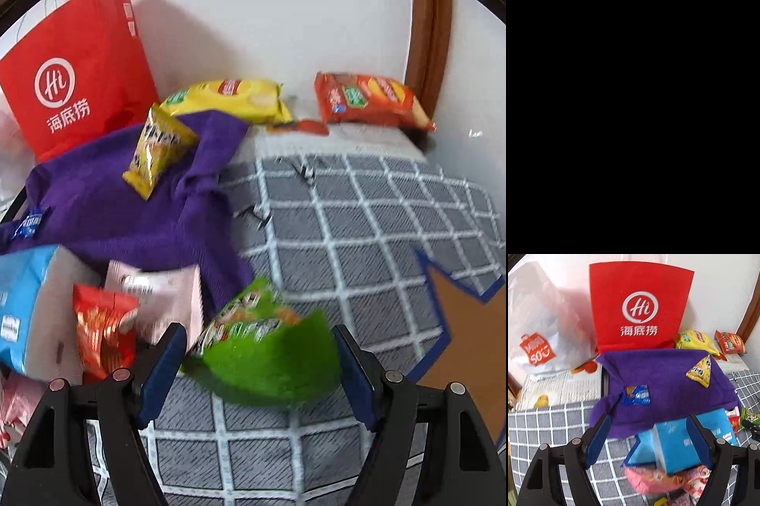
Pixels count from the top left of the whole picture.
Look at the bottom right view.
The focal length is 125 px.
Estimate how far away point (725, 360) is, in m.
0.429
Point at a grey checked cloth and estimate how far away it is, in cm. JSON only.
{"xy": [549, 435], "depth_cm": 19.0}
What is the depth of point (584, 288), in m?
0.238
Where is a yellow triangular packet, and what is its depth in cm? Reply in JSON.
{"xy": [701, 370], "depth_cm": 31.6}
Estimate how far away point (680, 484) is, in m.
0.125
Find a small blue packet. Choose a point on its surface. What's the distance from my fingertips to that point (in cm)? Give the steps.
Where the fingertips would meet: at (647, 415), depth ≈ 13.1 cm
Small blue packet: at (636, 397), depth ≈ 26.2 cm
Forward = object depth - fingertip depth = 26.2 - 13.1 = 13.1 cm
Right of the fingertips ≈ -2.5 cm
Down from the fingertips ≈ -0.4 cm
Total distance = √(forward² + right² + down²) = √(13.1² + (-2.5)² + (-0.4)²) = 13.3 cm
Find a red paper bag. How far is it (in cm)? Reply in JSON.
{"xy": [640, 303], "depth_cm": 24.3}
